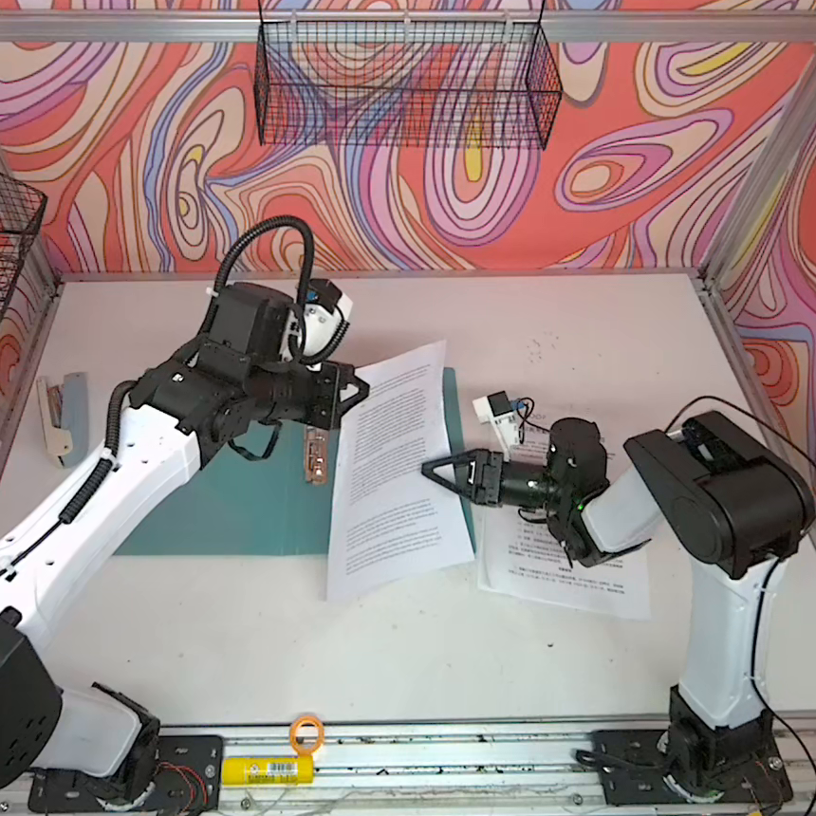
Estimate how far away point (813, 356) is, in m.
1.014
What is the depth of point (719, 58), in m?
0.998
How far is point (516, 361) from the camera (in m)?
1.117
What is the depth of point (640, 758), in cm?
75.2
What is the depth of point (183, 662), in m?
0.826
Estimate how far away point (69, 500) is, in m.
0.475
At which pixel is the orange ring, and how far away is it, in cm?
(309, 719), 77.6 cm
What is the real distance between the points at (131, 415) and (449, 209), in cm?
78.8
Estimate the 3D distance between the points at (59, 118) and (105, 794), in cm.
88.1
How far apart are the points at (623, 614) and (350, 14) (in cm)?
85.1
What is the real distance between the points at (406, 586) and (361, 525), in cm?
10.6
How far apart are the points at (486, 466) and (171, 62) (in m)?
0.701
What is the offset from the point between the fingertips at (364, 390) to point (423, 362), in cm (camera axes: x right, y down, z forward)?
7.7, -2.8, 10.8
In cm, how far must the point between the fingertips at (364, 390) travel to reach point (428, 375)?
14.2
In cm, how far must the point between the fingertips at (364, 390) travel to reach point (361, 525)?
18.6
